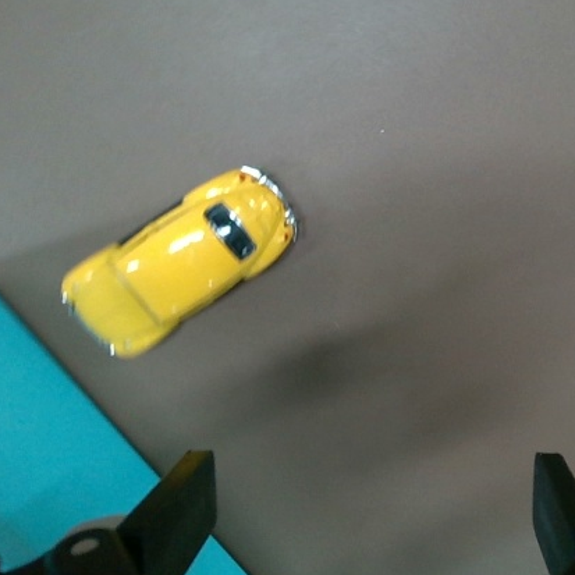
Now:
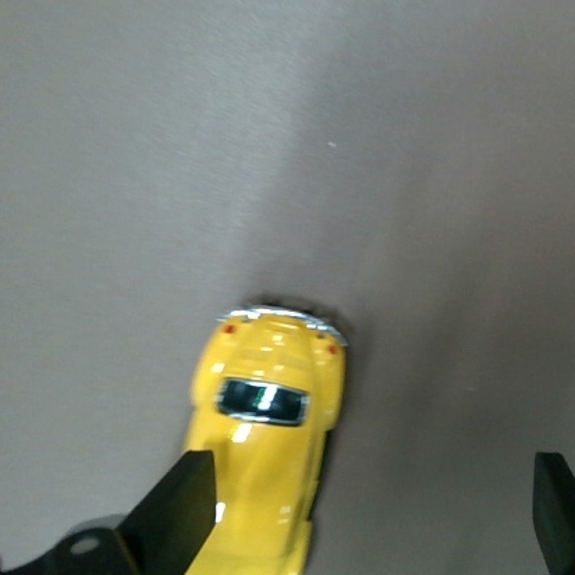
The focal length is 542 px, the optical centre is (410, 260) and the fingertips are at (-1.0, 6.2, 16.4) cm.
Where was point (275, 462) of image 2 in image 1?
[205, 269]
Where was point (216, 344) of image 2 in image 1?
[228, 178]
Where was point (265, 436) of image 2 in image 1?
[212, 248]
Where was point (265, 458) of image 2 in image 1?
[201, 262]
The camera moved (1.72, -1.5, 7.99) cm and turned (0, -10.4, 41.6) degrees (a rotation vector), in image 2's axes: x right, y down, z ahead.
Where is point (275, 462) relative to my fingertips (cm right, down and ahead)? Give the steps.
Same point in image 1: (205, 269)
Lens distortion: small
With the camera's turn undone = (205, 269) rotated by (0, 10.4, -41.6) degrees = (358, 363)
Parallax in y = 363 - 462 = -99 px
Pixels from centre = 363 - 260 = 103 px
Depth = (focal length * move down - pixels from centre * move ahead) / parallax = (542 * (-1.5) - 103 * 7.99) / (-99) = (-813 - 822.97) / (-99) = -1635.97 / (-99) = 16.5 cm
Right of the camera = (x - centre x) * depth / focal length = (275 - 410) * 16.5 / 542 = -4.1 cm
Down from the camera = (y - centre y) * depth / focal length = (462 - 260) * 16.5 / 542 = 6.1 cm
From the fingertips = (right, down, depth) - fingertips = (-4.1, 6.1, 16.5) - (-1.0, 6.2, 16.4) = (-3.1, -0.1, 0.1) cm
Would the fingertips close on that exact spot? maybe
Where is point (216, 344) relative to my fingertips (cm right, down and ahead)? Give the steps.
Same point in image 1: (228, 178)
Lens distortion: small
With the camera's turn undone = (228, 178) rotated by (0, 10.4, -41.6) degrees = (317, 284)
Parallax in x = 317 - 216 = 101 px
Pixels from centre = 317 - 410 = -93 px
Depth = (focal length * move right - pixels from centre * move ahead) / parallax = (542 * 1.72 - (-93) * 7.99) / 101 = (932.24 - (-743.07)) / 101 = 1675.31 / 101 = 16.6 cm
Right of the camera = (x - centre x) * depth / focal length = (216 - 410) * 16.6 / 542 = -5.9 cm
Down from the camera = (y - centre y) * depth / focal length = (344 - 260) * 16.6 / 542 = 2.6 cm
From the fingertips = (right, down, depth) - fingertips = (-5.9, 2.6, 16.6) - (-1.0, 6.2, 16.4) = (-4.9, -3.6, 0.2) cm
Would the fingertips close on that exact spot? no
